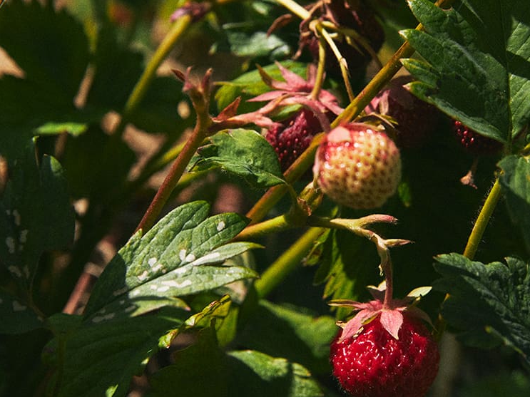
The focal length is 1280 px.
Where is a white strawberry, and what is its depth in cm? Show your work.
Position in the image: (357, 166)
Opposite edges: (320, 144), (396, 189)
Apparent span = √((396 − 320)² + (189 − 144)²) = 88 px
Real span ≈ 1.3 cm
Distance from the camera = focal length × real span ÷ apparent span = 1280 × 1.3 ÷ 88 = 18.9 cm
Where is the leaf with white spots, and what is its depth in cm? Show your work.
Position in the image: (171, 264)
Opposite edges: (86, 307), (247, 222)
Apparent span = √((247 − 86)² + (307 − 222)²) = 182 px
Real span ≈ 2.9 cm
Distance from the camera = focal length × real span ÷ apparent span = 1280 × 2.9 ÷ 182 = 20.4 cm
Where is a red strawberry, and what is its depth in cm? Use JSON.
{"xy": [384, 356], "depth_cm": 20.0}
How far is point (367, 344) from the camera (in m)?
0.20
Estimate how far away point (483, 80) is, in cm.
20.6
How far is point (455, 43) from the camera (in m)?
0.20
